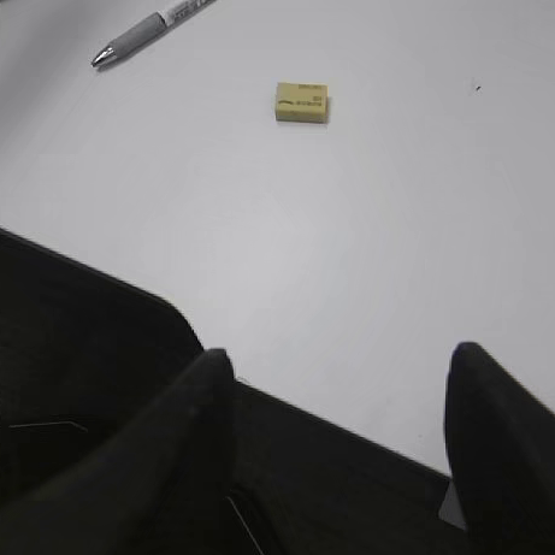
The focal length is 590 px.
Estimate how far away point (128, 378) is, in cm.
101.1
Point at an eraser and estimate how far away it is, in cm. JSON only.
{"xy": [301, 102], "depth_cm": 36.3}
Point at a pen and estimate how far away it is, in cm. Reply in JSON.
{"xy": [161, 21], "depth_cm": 39.1}
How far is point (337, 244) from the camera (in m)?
0.341
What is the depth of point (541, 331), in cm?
32.5
